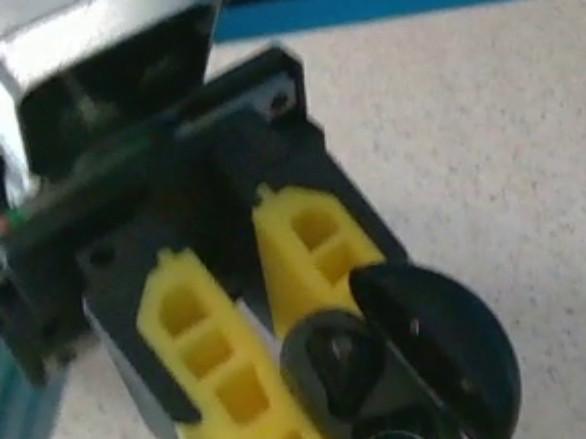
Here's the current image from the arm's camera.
<question>If you measured from the camera, would the open case at (x=346, y=372) or the spot at pixel (x=141, y=150) be closer?</question>
<answer>The open case at (x=346, y=372)</answer>
<question>Depth to the spot at pixel (x=115, y=121), please. Report lengths in inches.</question>
<answer>Roughly 6.6 inches</answer>
<question>Is the spot at pixel (x=311, y=370) less than 10 inches from the camera?</question>
<answer>Yes</answer>
<question>Who's farther from the camera here, the spot at pixel (x=135, y=303) or the spot at pixel (x=527, y=223)?</question>
<answer>The spot at pixel (x=527, y=223)</answer>
<question>Please report the distance between the lens and the spot at pixel (x=452, y=290). Report lengths in inches.</question>
<answer>Roughly 6.3 inches</answer>
